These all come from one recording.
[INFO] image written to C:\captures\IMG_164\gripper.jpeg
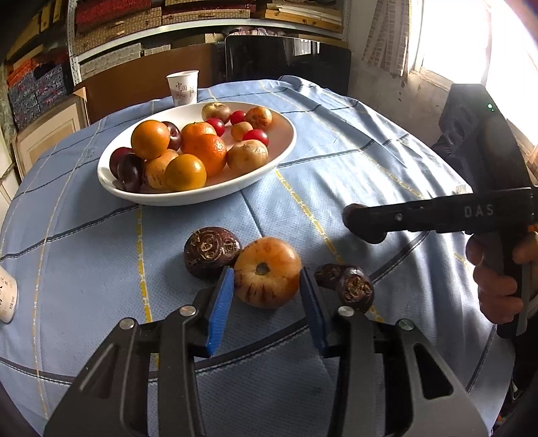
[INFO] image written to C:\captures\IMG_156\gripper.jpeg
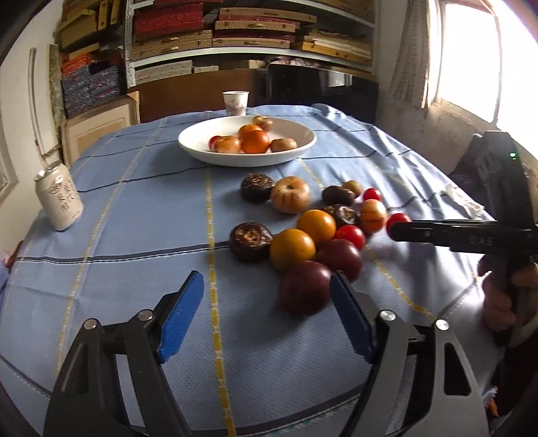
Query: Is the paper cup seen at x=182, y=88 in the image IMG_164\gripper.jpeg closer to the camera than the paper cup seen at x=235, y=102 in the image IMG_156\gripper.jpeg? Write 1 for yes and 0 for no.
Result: 1
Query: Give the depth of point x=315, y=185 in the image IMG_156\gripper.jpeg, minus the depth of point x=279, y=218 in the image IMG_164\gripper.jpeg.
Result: 10.0 centimetres
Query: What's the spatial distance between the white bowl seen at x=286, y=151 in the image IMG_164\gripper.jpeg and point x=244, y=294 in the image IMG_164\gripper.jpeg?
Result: 13.8 centimetres
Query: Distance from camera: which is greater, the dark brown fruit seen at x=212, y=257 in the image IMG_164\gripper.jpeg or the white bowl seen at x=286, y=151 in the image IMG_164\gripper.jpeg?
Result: The white bowl
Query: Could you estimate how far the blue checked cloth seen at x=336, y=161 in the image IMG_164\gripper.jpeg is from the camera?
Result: 26.1 centimetres
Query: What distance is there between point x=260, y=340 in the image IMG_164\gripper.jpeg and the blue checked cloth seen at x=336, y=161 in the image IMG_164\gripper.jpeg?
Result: 23.4 centimetres
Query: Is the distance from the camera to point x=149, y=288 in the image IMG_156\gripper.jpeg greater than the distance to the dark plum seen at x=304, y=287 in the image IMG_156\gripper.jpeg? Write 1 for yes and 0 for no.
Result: 1
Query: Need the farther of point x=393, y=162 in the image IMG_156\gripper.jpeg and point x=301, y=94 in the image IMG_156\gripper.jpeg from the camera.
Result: Point x=301, y=94 in the image IMG_156\gripper.jpeg
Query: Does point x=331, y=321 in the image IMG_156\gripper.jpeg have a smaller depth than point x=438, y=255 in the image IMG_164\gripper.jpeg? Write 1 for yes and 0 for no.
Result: 1
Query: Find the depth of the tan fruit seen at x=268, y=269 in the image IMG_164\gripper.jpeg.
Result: 12.3 centimetres
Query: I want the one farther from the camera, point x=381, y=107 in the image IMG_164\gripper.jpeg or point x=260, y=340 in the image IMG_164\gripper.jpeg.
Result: Point x=381, y=107 in the image IMG_164\gripper.jpeg
